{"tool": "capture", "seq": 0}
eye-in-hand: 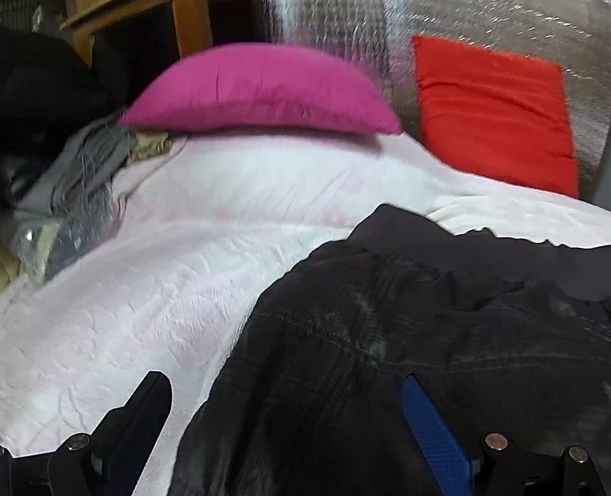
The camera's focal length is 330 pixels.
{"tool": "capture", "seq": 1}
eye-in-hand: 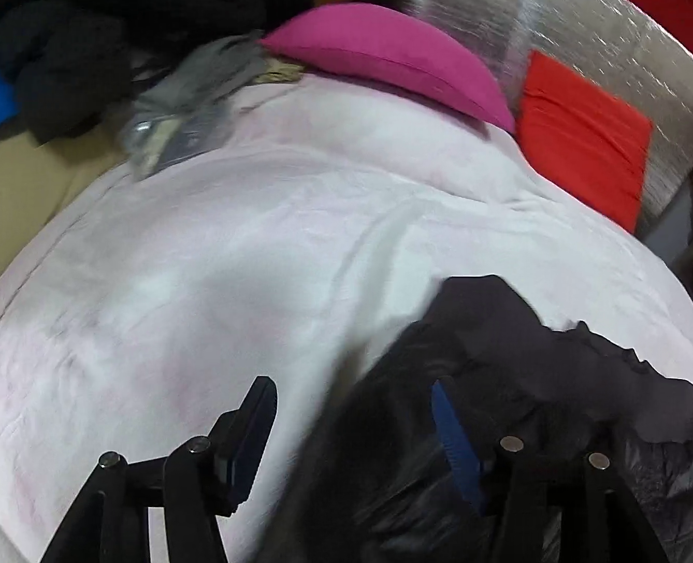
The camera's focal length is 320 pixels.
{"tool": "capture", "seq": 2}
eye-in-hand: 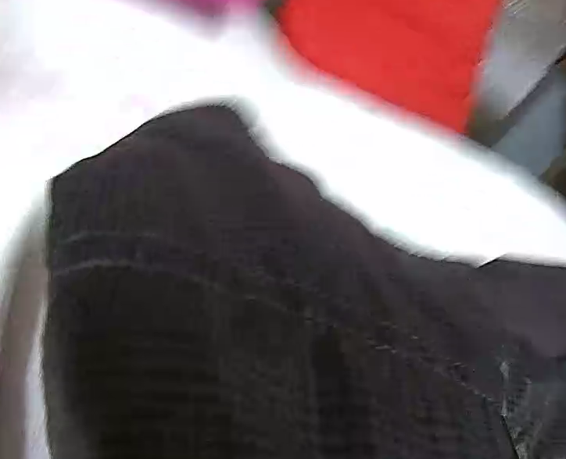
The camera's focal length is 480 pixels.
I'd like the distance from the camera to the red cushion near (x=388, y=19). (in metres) 0.751 m
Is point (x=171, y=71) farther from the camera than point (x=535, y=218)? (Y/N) N
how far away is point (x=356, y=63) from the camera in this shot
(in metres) 0.725 m
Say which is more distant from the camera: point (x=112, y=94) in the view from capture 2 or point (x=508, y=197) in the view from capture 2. point (x=508, y=197) in the view from capture 2
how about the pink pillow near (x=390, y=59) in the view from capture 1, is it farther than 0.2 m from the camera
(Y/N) Y
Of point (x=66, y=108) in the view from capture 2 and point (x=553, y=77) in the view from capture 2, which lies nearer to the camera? point (x=66, y=108) in the view from capture 2
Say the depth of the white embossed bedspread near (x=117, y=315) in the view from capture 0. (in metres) 0.275 m
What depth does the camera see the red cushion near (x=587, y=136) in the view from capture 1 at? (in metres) 0.530 m
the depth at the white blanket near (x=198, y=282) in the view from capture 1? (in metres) 0.250 m
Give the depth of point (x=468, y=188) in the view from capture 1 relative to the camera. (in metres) 0.426 m
